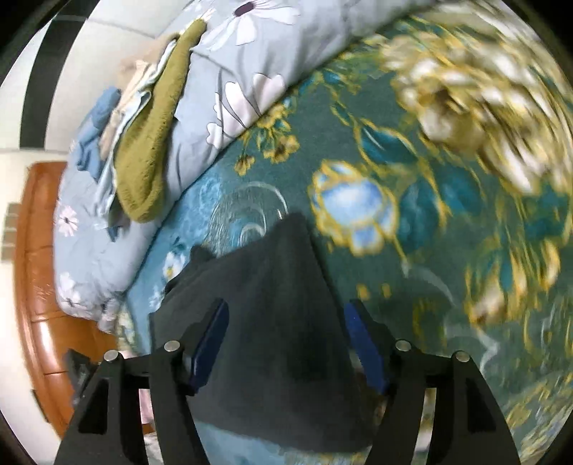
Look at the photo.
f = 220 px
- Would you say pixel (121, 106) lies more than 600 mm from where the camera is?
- no
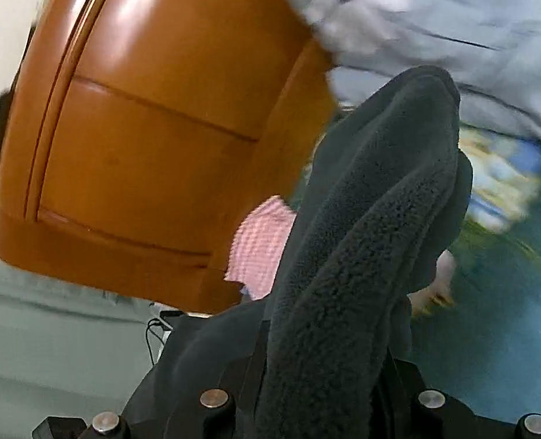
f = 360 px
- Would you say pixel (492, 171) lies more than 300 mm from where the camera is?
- yes
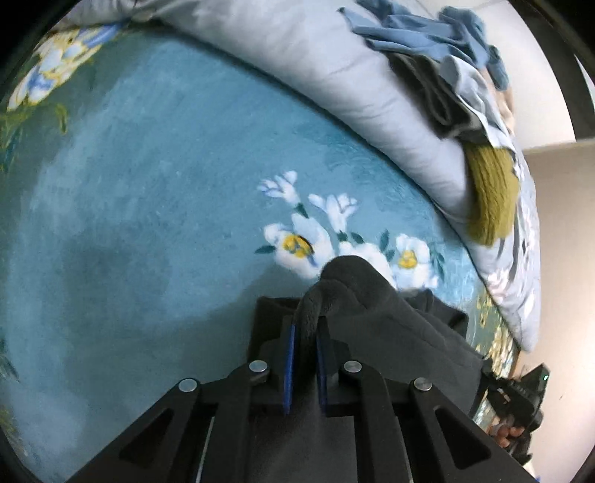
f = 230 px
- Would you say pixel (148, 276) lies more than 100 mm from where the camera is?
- yes
